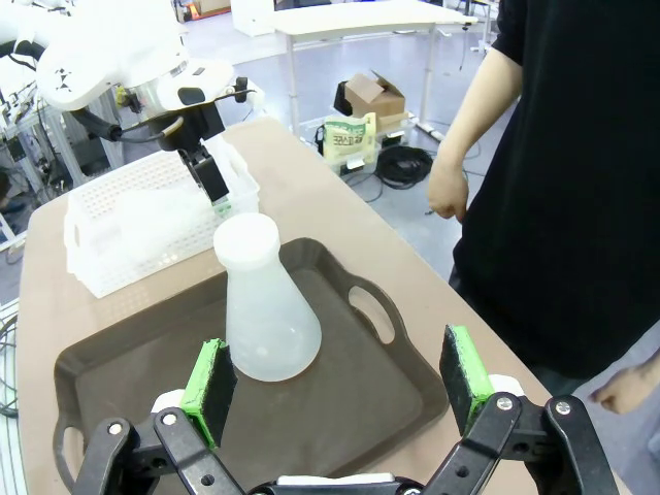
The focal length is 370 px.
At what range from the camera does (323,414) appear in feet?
1.15

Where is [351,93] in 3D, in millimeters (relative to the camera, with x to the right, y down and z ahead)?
(117, -946, 2044)

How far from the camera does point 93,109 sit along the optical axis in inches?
65.09

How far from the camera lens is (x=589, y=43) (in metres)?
0.24

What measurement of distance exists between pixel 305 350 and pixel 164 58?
13.56 inches

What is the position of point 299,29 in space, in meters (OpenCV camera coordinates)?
(-0.135, -0.970, 1.401)

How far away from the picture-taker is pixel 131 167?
555mm

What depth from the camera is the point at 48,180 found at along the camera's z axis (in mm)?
1833

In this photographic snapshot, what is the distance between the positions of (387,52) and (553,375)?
4085 mm

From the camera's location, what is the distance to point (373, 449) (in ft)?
1.06

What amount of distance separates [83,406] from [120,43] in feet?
1.32

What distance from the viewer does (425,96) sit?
2.30m

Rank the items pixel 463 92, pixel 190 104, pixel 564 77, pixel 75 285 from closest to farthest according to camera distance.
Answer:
pixel 564 77, pixel 190 104, pixel 75 285, pixel 463 92

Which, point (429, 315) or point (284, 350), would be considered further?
point (429, 315)

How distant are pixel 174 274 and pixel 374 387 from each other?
0.31 metres

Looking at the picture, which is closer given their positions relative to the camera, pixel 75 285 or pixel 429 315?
pixel 429 315

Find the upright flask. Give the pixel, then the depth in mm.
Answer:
(266, 304), 311 mm

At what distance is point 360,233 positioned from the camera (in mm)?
527
